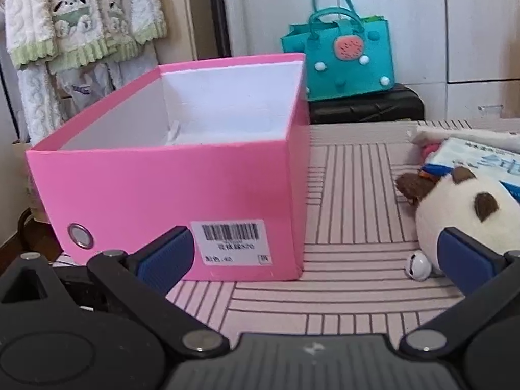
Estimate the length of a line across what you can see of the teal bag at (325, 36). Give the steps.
True size ≈ 28.2 cm
Edge pixels: (282, 44), (388, 26)
Apparent size = √((388 - 282)² + (44 - 26)²) = 108 px
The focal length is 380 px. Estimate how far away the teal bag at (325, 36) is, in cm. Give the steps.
Distance = focal length · true size / apparent size = 380 · 28.2 / 108 = 99.2 cm
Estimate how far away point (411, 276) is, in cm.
24.3
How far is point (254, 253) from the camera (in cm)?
24.1
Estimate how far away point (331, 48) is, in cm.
96.4
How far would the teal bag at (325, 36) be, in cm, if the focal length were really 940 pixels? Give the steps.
Distance = focal length · true size / apparent size = 940 · 28.2 / 108 = 245.4 cm
